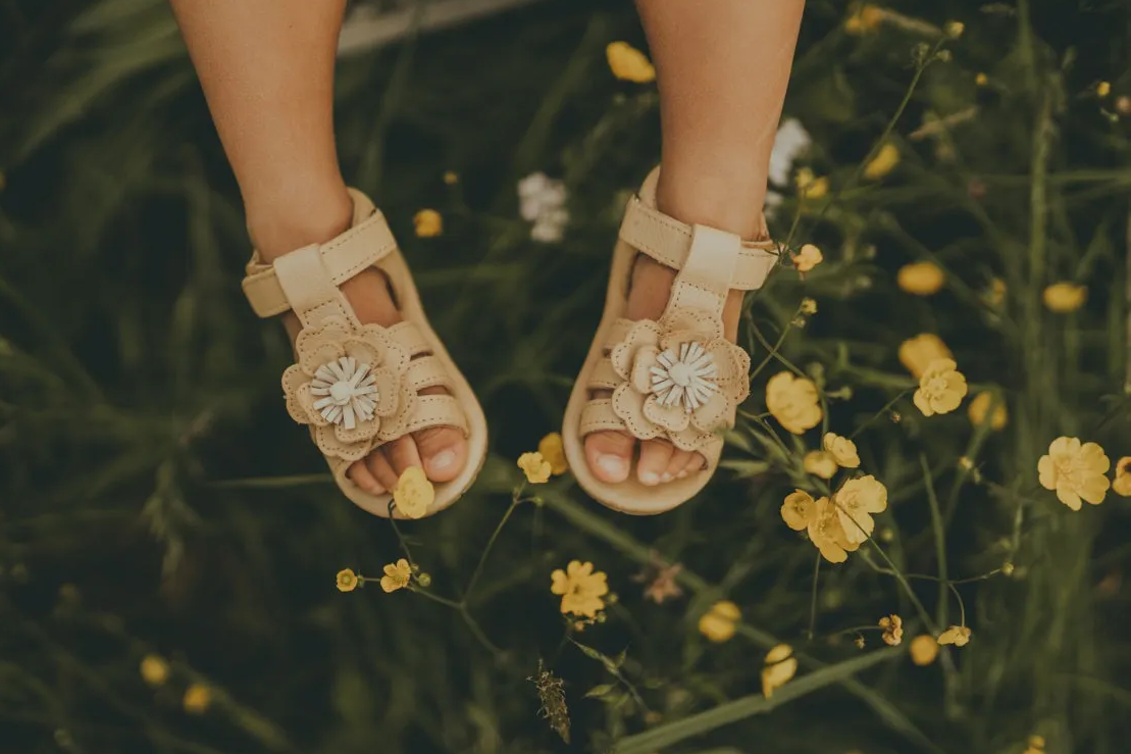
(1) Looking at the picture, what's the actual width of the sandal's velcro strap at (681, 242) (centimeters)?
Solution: 2.0 centimeters.
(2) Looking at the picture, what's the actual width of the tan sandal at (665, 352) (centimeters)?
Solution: 6.4 centimeters.
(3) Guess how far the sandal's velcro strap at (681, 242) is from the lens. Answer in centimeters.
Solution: 44.1 centimeters.
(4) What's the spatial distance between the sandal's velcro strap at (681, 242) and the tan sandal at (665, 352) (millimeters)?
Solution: 46 millimeters.
